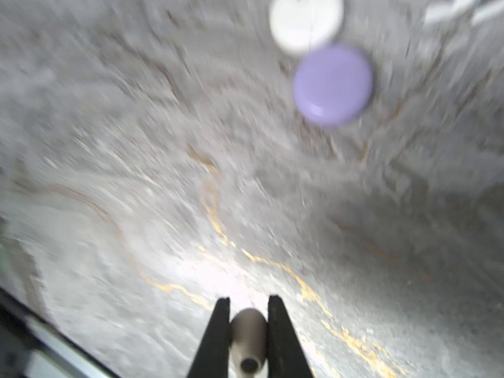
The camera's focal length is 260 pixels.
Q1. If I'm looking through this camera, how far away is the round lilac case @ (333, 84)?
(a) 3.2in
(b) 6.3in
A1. b

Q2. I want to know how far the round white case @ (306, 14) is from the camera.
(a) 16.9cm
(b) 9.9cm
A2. a

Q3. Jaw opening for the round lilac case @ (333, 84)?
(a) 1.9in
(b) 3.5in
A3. a

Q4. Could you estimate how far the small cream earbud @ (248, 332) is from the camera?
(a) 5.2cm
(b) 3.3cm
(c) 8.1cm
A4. c

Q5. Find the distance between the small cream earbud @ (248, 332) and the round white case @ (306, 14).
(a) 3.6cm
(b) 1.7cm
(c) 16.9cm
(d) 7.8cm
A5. c

